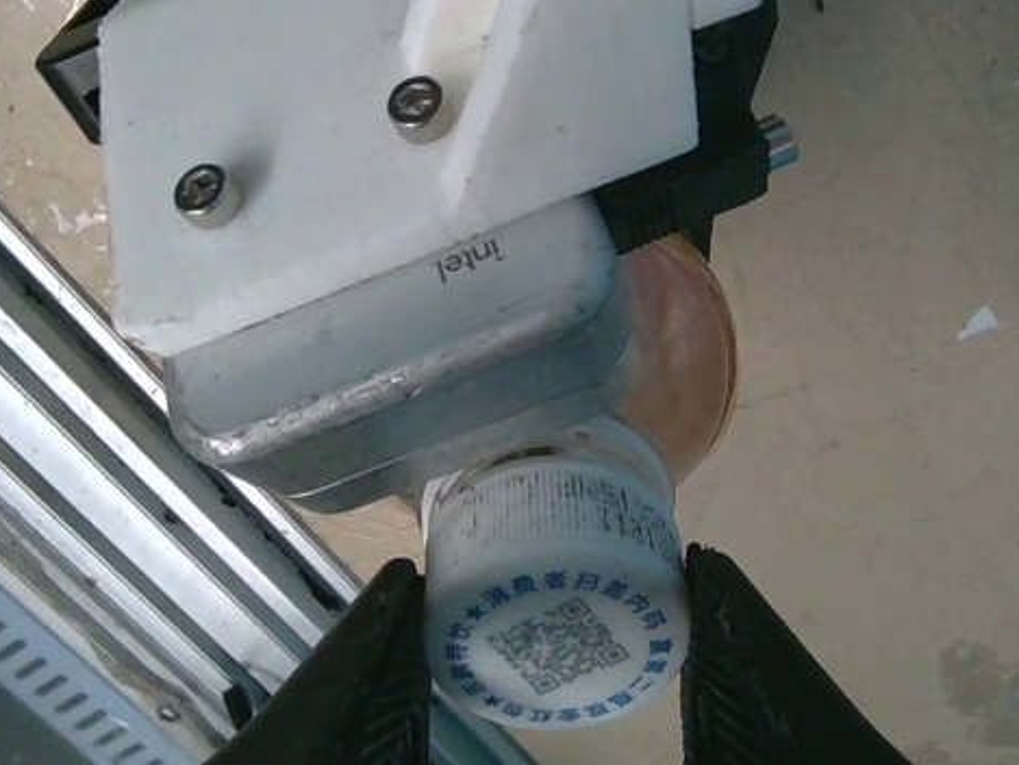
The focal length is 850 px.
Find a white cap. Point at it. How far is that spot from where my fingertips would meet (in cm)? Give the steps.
Where the fingertips would meet: pixel (558, 598), depth ≈ 9.6 cm
White cap: pixel (557, 622), depth ≈ 9.0 cm
Ahead = object depth − fingertip depth = 9.0 − 9.6 = -0.6 cm
Right of the fingertips ≈ 0.0 cm
Down from the fingertips ≈ 0.1 cm
Total distance = √(ahead² + right² + down²) = √((-0.6)² + 0.0² + 0.1²) = 0.6 cm
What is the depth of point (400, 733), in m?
0.076
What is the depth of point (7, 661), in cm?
34.1
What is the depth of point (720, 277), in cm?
27.3
